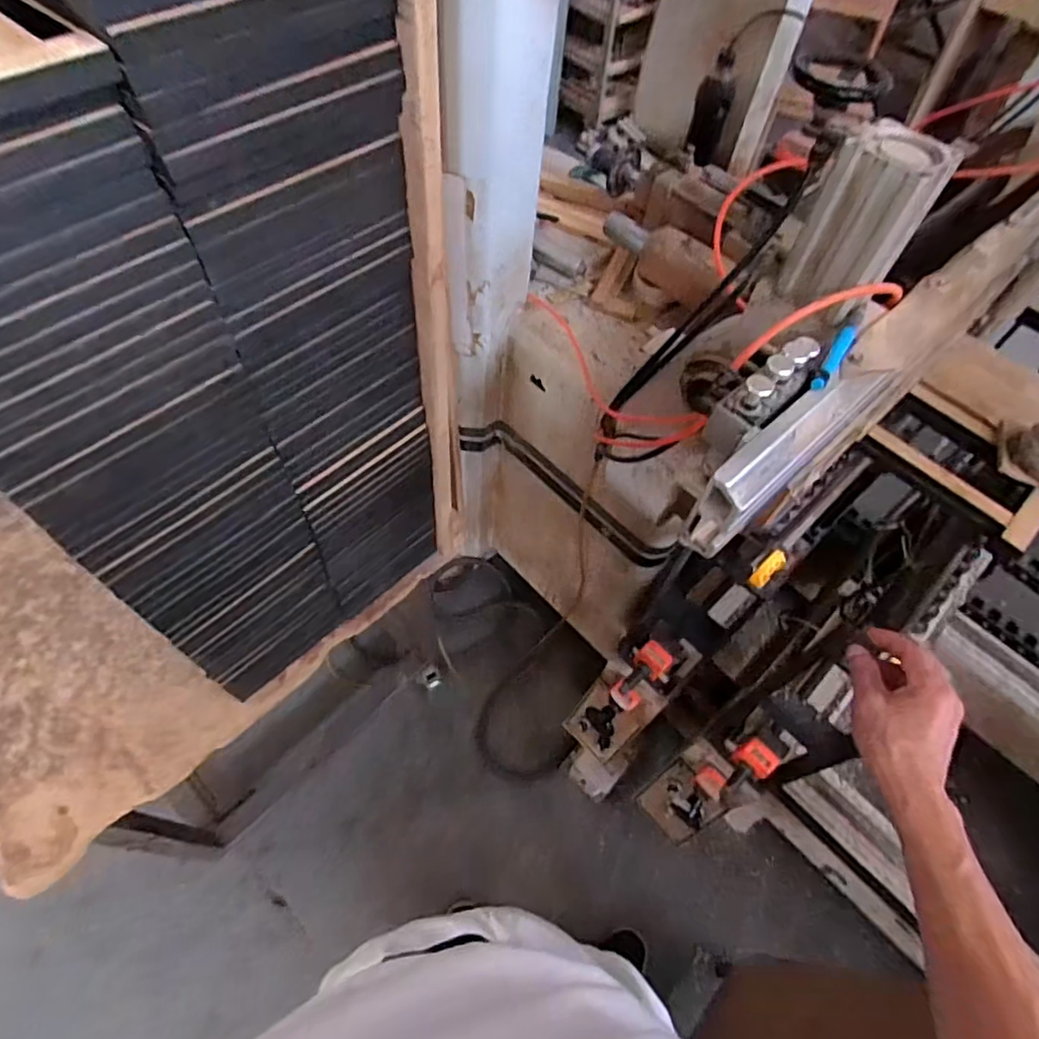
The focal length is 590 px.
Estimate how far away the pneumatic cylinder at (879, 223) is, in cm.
47.7
